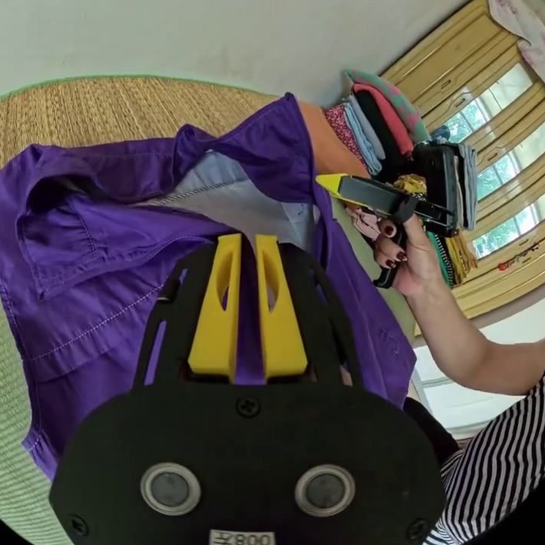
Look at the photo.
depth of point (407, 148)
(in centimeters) Around 79.4cm.
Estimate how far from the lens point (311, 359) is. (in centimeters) Around 6.9cm.
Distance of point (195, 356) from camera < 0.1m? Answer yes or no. Yes.
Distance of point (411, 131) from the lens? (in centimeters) Around 74.9cm.
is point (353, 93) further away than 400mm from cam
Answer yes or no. Yes.
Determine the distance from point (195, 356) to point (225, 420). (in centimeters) Around 2.5cm.
